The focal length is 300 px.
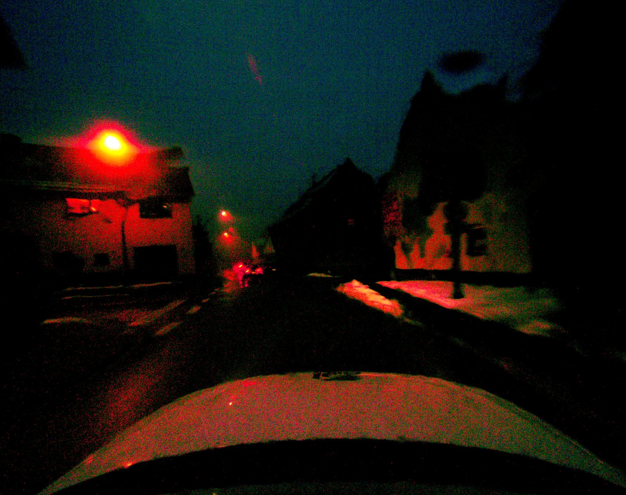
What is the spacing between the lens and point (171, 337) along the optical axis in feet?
21.0

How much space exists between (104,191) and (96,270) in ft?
15.8

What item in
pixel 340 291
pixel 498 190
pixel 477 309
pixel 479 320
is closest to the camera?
pixel 479 320

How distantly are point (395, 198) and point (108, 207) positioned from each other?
57.4ft

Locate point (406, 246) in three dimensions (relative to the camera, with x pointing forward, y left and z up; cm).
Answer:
(1638, -529, 6)

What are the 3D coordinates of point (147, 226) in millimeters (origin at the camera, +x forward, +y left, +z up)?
(20353, 10851, 1326)

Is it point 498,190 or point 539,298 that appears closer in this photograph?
point 539,298

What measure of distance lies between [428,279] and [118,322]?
1297 cm

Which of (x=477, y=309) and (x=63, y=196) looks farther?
(x=63, y=196)

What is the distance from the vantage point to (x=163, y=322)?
818cm

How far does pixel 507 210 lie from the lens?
10820mm

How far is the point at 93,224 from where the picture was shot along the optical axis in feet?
62.8

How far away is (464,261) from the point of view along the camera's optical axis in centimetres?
1275

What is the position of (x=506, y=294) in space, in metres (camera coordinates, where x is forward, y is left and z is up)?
(8.61, -5.91, -1.41)

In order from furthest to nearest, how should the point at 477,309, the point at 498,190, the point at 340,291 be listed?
1. the point at 340,291
2. the point at 498,190
3. the point at 477,309

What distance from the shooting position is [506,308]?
7.06 meters

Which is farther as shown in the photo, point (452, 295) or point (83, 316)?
point (83, 316)

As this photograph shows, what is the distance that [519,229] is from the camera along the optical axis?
10.5 m

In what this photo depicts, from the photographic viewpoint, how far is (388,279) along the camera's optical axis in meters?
16.6

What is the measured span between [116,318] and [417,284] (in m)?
10.5

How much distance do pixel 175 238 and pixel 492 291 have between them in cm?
1932

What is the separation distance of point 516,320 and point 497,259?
20.2 feet

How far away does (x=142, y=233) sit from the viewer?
20180 millimetres
